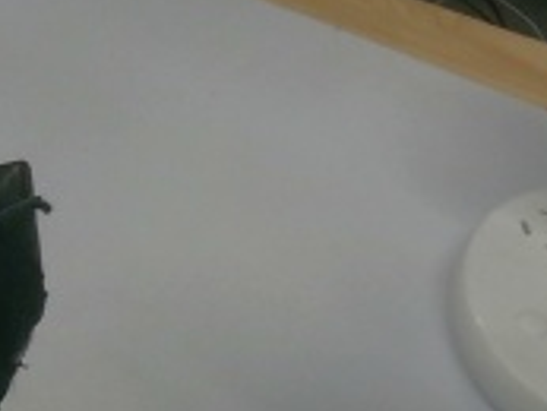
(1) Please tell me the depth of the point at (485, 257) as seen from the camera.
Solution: 26.2 cm
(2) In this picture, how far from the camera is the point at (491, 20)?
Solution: 163.5 cm
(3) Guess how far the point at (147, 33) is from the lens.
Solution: 42.6 cm
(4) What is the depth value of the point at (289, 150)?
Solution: 35.0 cm
